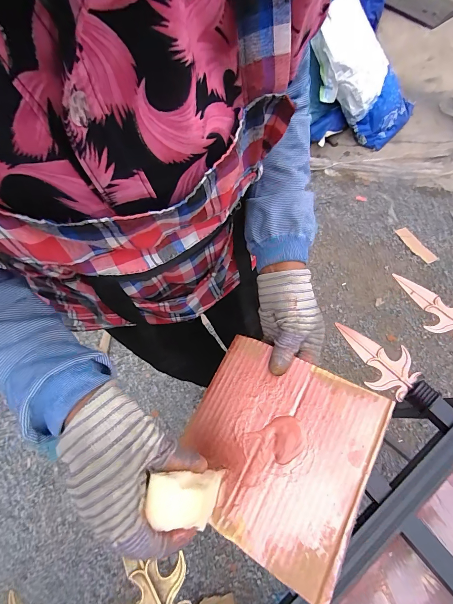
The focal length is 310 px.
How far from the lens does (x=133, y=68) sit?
140 mm

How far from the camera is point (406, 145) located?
1580 millimetres

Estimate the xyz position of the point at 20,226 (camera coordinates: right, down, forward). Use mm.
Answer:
(-119, -44, 191)

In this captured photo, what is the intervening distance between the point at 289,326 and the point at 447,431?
274 mm

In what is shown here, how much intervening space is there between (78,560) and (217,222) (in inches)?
43.50

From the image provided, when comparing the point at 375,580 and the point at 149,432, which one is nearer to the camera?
the point at 149,432

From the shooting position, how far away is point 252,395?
13.01 inches

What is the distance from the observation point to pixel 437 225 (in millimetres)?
1382

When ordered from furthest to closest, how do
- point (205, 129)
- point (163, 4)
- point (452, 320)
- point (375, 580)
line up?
point (452, 320) → point (375, 580) → point (205, 129) → point (163, 4)

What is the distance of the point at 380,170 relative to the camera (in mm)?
1559

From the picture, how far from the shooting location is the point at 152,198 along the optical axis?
0.19m

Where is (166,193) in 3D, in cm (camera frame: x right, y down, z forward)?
(-3.5, -6.6, 19.1)

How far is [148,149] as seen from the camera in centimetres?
16.2

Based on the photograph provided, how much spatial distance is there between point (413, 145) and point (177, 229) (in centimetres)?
182.3

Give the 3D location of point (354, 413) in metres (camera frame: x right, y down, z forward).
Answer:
(0.125, 0.108, 0.295)

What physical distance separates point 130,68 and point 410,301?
130.2 cm

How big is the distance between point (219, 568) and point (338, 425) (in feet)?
2.70

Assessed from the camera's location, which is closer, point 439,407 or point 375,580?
point 375,580

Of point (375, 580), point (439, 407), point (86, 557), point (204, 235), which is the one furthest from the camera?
point (86, 557)

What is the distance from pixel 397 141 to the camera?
5.261 ft

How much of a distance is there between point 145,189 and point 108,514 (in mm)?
203

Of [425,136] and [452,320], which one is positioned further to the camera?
[425,136]

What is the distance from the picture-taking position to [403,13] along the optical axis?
1794 mm
